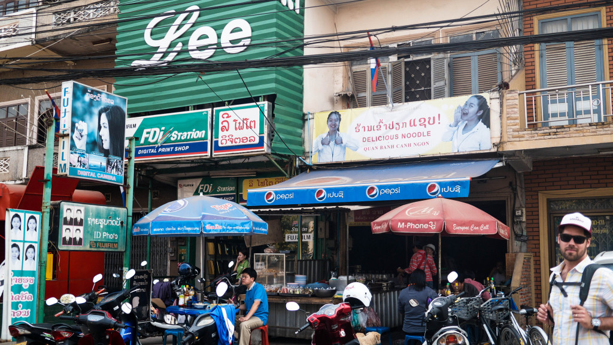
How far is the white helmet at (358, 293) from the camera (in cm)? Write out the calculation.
Endpoints: (342, 295), (371, 295)
Real span ≈ 33.1 cm
Span in the image = 371 − 342 = 29 px
Focal length ≈ 590 px
Distance from the camera = focal length × real span / span in the image = 590 × 33.1 / 29 = 673.4 cm
